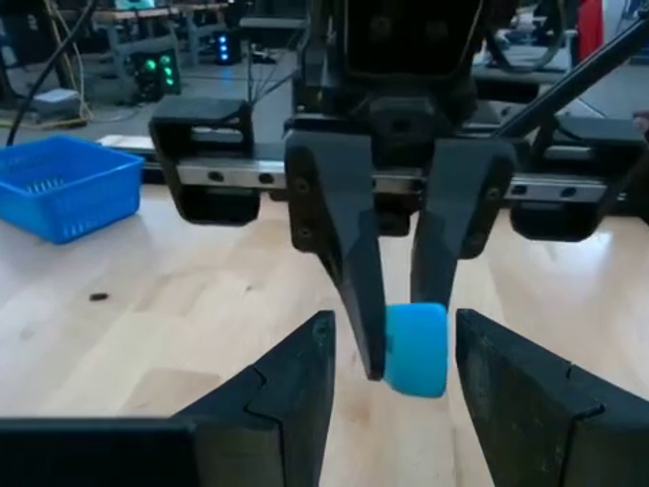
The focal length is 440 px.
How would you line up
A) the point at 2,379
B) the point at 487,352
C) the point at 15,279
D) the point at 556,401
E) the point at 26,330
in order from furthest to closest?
the point at 15,279
the point at 26,330
the point at 2,379
the point at 487,352
the point at 556,401

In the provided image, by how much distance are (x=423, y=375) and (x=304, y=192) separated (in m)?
0.07

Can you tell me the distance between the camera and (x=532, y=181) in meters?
0.16

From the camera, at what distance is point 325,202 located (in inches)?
5.24

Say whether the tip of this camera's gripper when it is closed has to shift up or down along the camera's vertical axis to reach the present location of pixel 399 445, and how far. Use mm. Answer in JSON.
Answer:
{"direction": "down", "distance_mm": 86}

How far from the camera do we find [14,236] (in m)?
0.43

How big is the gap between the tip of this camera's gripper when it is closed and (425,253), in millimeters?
29

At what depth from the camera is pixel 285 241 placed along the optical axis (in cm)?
41.5

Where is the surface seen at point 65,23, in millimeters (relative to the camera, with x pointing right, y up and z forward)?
(-2144, 1825, 3766)

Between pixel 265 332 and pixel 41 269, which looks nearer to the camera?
pixel 265 332

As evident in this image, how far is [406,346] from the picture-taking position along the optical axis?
4.15 inches

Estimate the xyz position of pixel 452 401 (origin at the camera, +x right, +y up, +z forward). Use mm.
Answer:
(75, -92, 250)

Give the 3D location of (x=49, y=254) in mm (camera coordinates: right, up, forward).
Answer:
(-240, -10, 396)

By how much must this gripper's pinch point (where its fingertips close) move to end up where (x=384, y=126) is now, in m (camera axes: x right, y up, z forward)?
(0.004, 0.060, 0.042)

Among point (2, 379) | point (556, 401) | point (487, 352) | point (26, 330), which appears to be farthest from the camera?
point (26, 330)

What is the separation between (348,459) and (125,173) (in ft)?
1.12

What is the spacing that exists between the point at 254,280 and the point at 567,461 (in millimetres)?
315

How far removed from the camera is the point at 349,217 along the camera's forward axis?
129 mm

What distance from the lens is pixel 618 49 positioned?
38.5cm

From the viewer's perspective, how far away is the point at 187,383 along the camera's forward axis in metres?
0.27

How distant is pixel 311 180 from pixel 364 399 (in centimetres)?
15.9

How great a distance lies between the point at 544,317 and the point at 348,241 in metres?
0.25

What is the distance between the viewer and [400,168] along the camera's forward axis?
0.16 metres

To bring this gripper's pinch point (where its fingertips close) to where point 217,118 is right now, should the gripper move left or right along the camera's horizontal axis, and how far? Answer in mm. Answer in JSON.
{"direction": "left", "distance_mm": 55}

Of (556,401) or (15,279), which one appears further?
(15,279)

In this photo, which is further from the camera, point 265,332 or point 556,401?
point 265,332

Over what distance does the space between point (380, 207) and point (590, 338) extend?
212 mm
